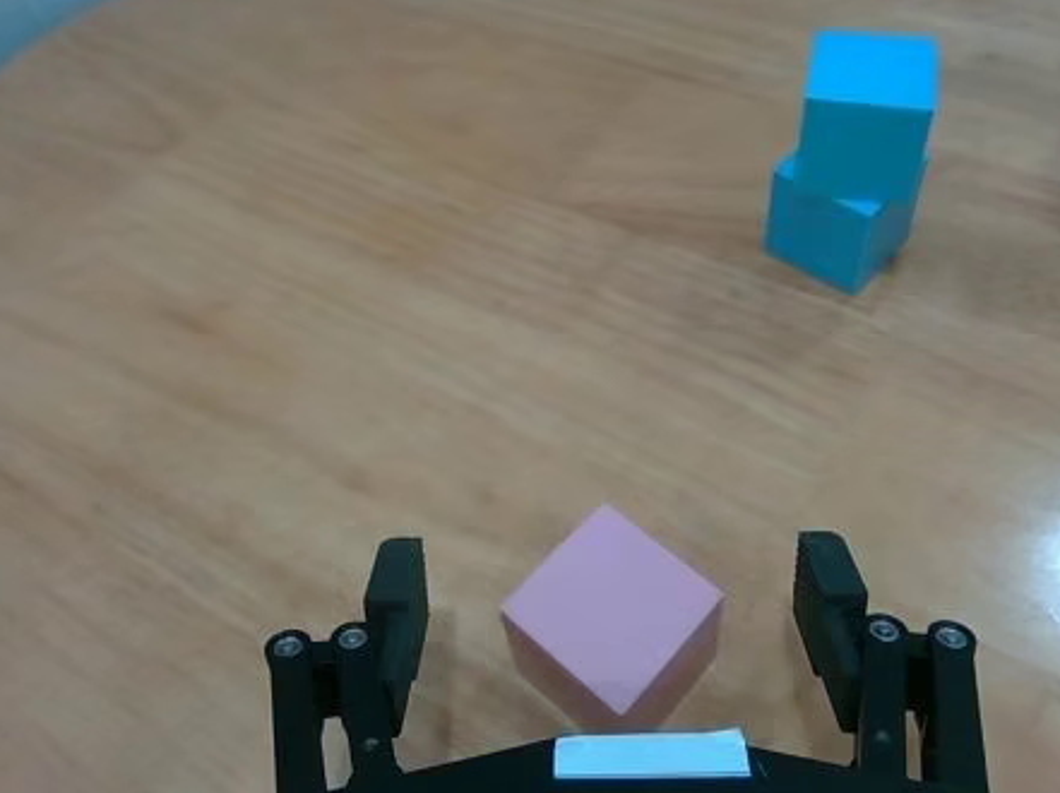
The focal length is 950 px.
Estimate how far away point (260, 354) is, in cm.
26.4
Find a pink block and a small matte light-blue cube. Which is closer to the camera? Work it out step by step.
Pink block: at (614, 621), depth ≈ 17.2 cm
Small matte light-blue cube: at (868, 102), depth ≈ 22.0 cm
Compare the depths: 17.2 < 22.0
Closer to the camera: pink block
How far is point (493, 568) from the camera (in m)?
0.21
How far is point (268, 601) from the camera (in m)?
0.21
